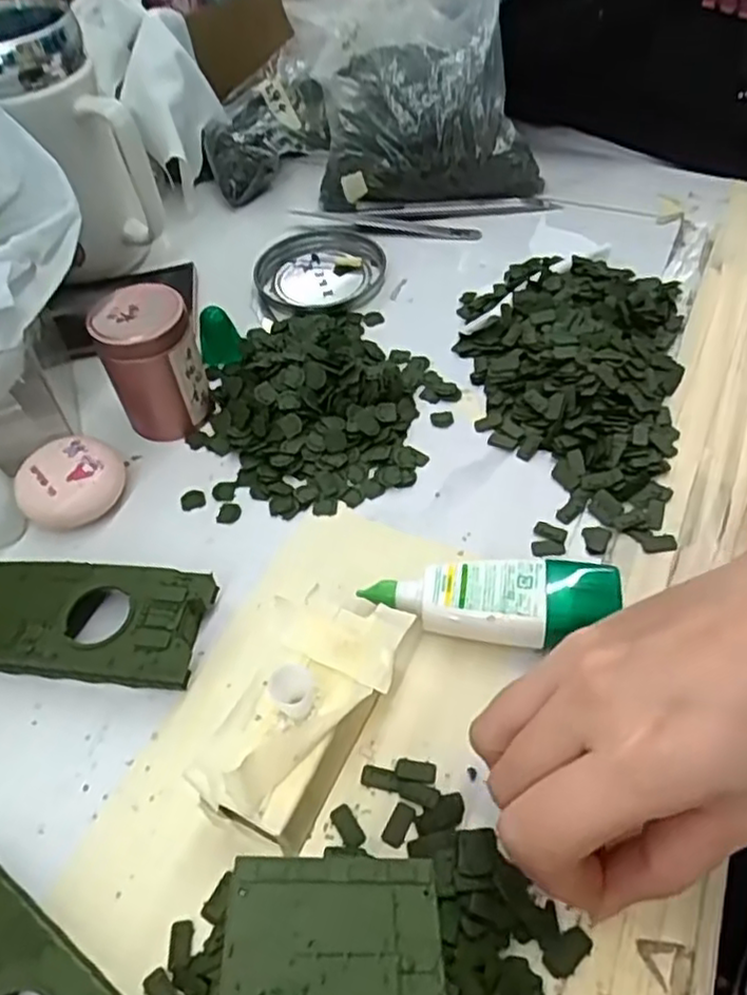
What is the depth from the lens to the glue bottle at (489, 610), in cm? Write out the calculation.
Opposite edges: (356, 594), (621, 594)
Physical size across the line of sight ≈ 10.4 cm
Size in pixels = 621 - 356 = 265 px
Focal length ≈ 730 px
Depth = focal length × physical size / size in pixels = 730 × 10.4 / 265 = 28.6 cm
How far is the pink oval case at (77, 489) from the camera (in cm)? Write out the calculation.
Opposite edges: (13, 483), (125, 483)
Physical size across the line of sight ≈ 5.3 cm
Size in pixels = 125 - 13 = 112 px
Depth = focal length × physical size / size in pixels = 730 × 5.3 / 112 = 34.5 cm
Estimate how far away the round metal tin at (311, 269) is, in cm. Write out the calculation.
Opposite edges: (253, 281), (386, 260)
Physical size across the line of sight ≈ 8.3 cm
Size in pixels = √((386 - 253)² + (281 - 260)²) = 135 px
Depth = focal length × physical size / size in pixels = 730 × 8.3 / 135 = 44.9 cm
